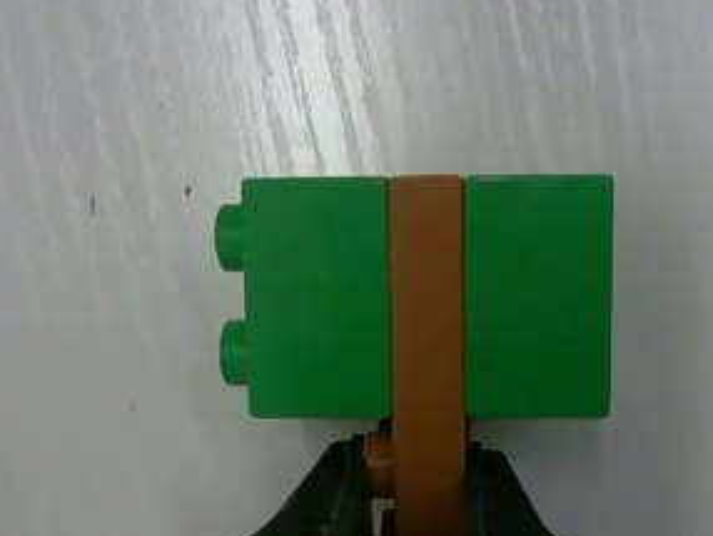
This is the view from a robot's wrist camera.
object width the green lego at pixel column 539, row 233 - 18 mm
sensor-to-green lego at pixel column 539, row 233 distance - 122 mm
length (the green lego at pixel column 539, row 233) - 31 mm
